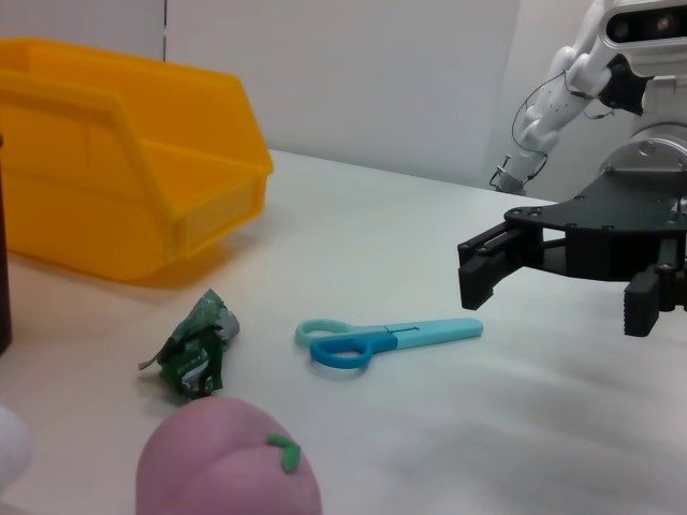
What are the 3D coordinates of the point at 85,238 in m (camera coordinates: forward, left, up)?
(0.402, 0.153, 0.013)

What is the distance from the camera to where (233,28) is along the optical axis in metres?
0.775

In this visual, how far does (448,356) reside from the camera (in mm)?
382

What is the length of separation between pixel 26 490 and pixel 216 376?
0.094 m

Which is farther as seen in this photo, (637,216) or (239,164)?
(239,164)

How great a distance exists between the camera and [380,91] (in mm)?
768

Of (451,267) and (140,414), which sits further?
(451,267)

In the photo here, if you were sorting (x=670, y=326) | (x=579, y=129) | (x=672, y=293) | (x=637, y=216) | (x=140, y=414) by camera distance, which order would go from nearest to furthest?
1. (x=672, y=293)
2. (x=637, y=216)
3. (x=140, y=414)
4. (x=670, y=326)
5. (x=579, y=129)

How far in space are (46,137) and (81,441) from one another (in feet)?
0.624

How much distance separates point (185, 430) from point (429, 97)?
2.021 ft

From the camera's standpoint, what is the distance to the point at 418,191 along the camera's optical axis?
706mm

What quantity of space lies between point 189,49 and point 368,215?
349 millimetres

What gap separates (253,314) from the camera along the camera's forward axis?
398mm

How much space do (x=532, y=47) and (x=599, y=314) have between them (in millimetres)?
2123

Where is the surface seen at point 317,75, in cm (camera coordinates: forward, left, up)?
(77.6, 2.3, 21.9)

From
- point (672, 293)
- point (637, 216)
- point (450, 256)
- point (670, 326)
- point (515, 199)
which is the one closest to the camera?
point (672, 293)

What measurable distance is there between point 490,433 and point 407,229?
0.292 metres

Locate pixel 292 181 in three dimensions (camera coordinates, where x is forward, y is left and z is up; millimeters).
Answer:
(681, 46, 82)

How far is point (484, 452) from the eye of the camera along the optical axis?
0.304m

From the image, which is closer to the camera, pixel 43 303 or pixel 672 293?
pixel 672 293

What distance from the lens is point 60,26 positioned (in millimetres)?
696

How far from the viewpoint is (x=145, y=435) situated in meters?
0.284

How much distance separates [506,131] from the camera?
2371mm
